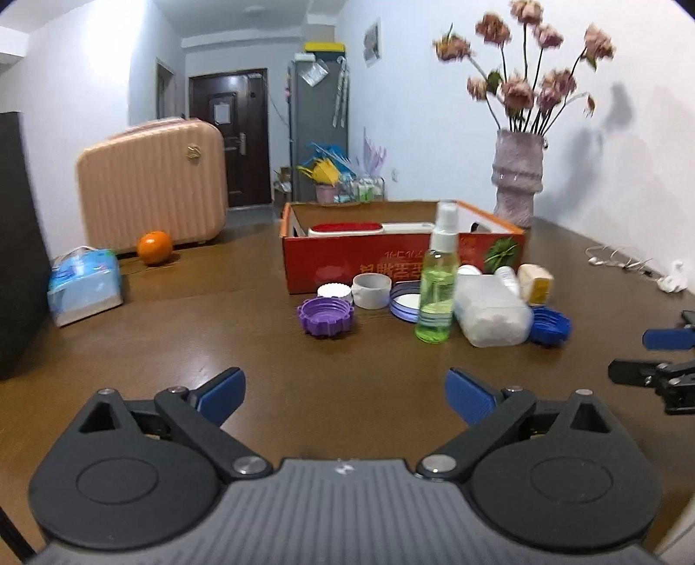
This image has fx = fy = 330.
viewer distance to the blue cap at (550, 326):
27.3 centimetres
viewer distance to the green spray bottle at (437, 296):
26.7 centimetres
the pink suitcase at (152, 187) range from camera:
48.0 centimetres
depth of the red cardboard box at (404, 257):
37.3 centimetres
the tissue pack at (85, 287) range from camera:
30.9 centimetres
